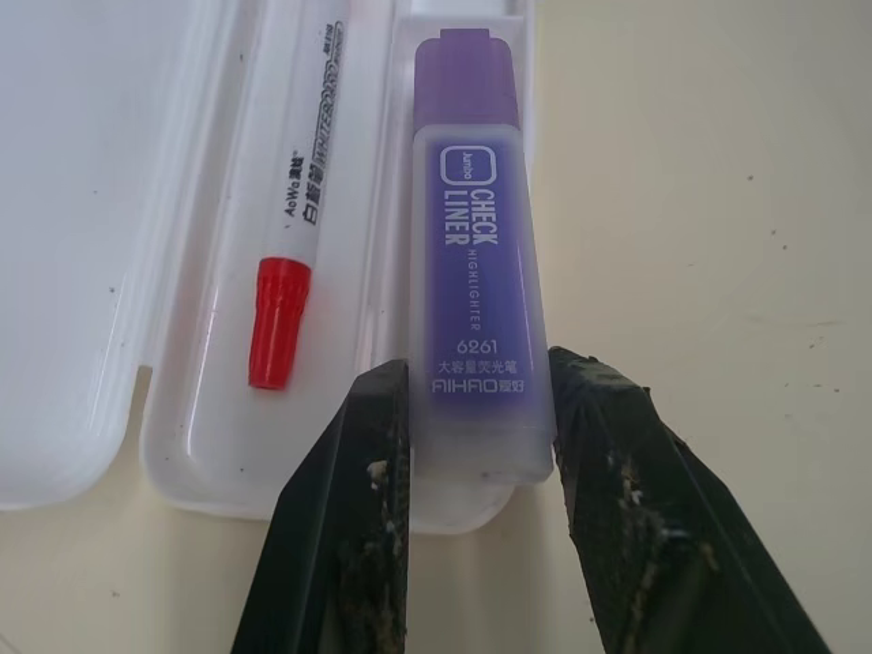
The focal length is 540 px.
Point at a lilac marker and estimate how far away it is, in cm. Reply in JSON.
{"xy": [483, 408], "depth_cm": 9.0}
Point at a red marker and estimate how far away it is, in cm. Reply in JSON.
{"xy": [292, 244], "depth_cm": 13.7}
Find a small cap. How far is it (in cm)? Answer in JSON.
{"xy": [282, 278], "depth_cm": 13.3}
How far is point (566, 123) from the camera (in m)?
0.147
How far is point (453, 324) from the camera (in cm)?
9.6
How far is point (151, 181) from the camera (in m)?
0.145
